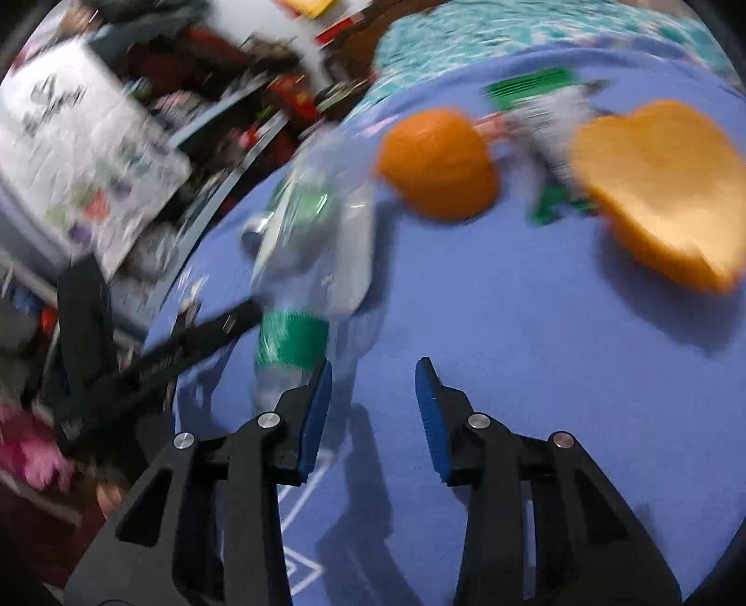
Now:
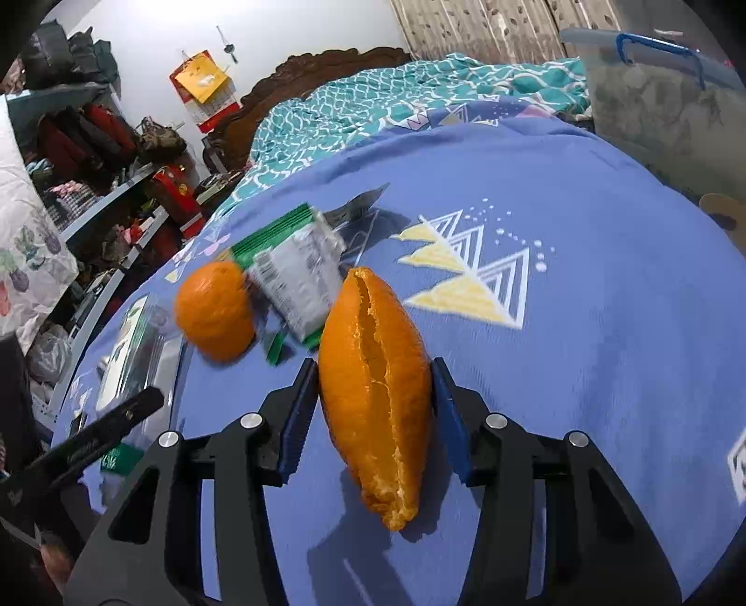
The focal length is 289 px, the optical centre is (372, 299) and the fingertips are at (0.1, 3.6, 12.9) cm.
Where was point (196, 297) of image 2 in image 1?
[422, 140]
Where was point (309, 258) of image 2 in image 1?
[582, 116]
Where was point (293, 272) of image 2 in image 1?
[568, 124]
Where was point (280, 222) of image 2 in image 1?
[532, 78]
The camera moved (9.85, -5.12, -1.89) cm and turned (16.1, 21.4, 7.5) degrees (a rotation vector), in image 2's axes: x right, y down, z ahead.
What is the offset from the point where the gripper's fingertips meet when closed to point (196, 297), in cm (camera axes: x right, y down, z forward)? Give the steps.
Same point in image 1: (422, 140)
Lens distortion: too large to triangulate
Depth: about 19.8 cm
Right of the camera: about -14.0 cm
Down from the camera: about -0.2 cm
Offset = (right, down, depth) - fingertips = (-14.0, -0.2, 19.8) - (0.1, 3.6, 12.9) = (-14.1, -3.8, 6.9) cm
Would the fingertips close on that exact spot? no
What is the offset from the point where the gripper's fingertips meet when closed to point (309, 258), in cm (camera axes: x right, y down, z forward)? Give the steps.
Same point in image 1: (582, 116)
Lens distortion: too large to triangulate
Depth: about 18.5 cm
Right of the camera: about -4.2 cm
Down from the camera: about -2.7 cm
Offset = (right, down, depth) - fingertips = (-4.2, -2.7, 18.5) - (0.1, 3.6, 12.9) = (-4.3, -6.3, 5.6) cm
Would the fingertips close on that exact spot? no
